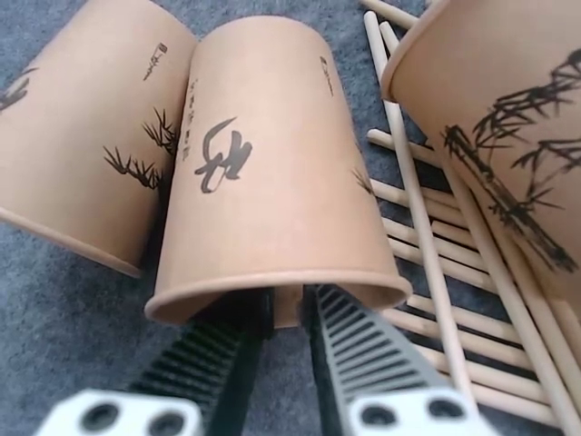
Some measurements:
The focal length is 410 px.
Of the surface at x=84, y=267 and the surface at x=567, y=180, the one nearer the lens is the surface at x=567, y=180.
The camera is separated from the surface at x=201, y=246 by 0.093 metres.
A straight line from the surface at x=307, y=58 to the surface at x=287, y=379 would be 0.109 metres long.
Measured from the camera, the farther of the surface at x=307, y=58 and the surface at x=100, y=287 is the surface at x=100, y=287.
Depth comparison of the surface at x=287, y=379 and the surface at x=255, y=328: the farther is the surface at x=287, y=379.
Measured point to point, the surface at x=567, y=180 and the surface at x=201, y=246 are 0.084 metres apart.
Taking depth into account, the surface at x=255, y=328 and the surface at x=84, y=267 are 0.105 metres apart.
